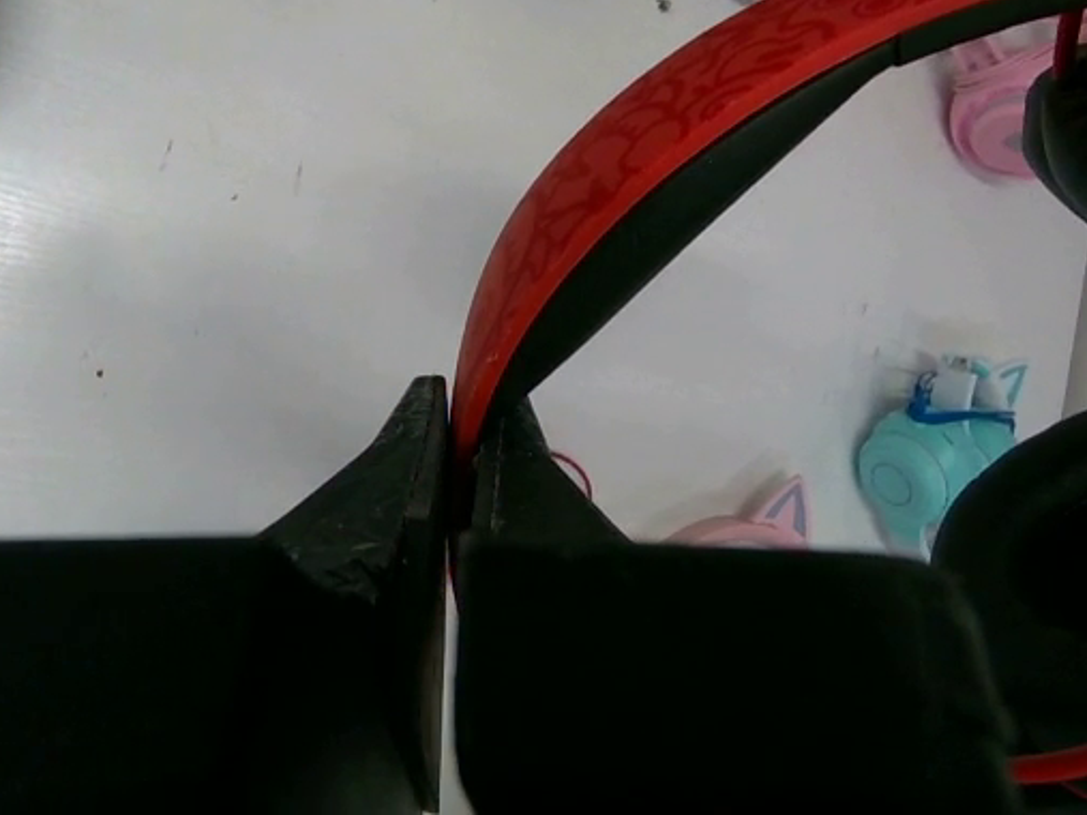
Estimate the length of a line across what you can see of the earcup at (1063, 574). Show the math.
Actual size ≈ 5.9 cm
Endpoints: (1063, 423), (1063, 747)
Size in the image = 747 - 423 = 324 px
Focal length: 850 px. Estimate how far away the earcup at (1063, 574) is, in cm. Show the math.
Distance = focal length * actual size / size in the image = 850 * 5.9 / 324 = 15.5 cm
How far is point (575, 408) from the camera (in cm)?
52.2
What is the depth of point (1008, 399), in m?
0.648
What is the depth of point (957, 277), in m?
0.691
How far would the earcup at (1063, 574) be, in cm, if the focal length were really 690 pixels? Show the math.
Distance = focal length * actual size / size in the image = 690 * 5.9 / 324 = 12.6 cm
